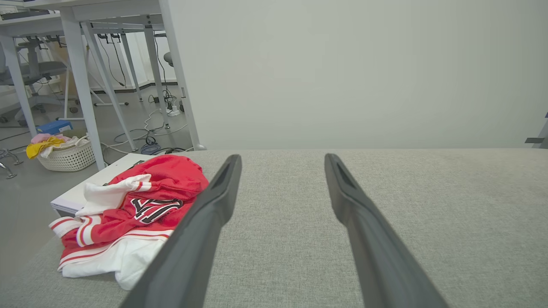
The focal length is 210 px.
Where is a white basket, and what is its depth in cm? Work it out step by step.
Location: (69, 159)
Edges: (63, 148), (72, 171)
Size in pixels = √((72 − 63)² + (171 − 148)²) = 25 px
True size ≈ 13.0 cm
Distance = focal length × true size ÷ size in pixels = 210 × 13.0 ÷ 25 = 109.2 cm
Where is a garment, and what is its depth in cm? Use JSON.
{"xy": [118, 230], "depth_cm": 25.4}
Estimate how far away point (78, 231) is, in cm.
24.4
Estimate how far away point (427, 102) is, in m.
0.62
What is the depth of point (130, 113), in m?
1.96
